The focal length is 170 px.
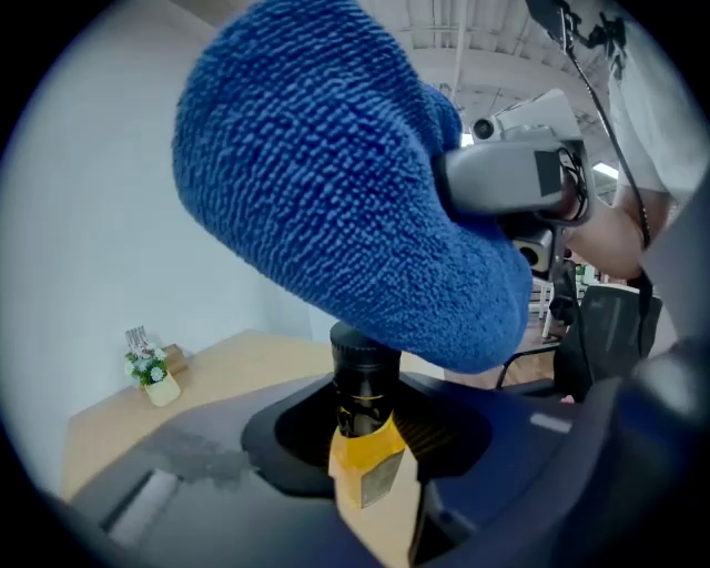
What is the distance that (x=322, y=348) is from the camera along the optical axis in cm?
64.5

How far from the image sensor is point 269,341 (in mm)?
722

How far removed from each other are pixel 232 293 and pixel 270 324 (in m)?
0.356

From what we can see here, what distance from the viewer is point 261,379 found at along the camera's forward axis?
0.447 m

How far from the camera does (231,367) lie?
19.49 inches

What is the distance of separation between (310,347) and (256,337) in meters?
0.330

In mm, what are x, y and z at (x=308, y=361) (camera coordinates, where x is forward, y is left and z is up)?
(560, 179, -273)

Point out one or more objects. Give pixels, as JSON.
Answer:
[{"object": "small bottle", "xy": [362, 383]}, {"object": "cloth", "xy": [333, 188]}]

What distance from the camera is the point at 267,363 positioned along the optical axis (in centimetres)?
54.0

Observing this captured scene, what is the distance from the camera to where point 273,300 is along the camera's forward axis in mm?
1112

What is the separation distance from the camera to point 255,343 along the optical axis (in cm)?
69.7

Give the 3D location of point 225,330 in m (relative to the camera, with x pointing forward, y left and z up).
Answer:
(0.747, 0.715, -0.240)

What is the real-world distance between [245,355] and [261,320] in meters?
0.445

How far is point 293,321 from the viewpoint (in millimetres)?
1148

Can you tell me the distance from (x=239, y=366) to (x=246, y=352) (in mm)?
109
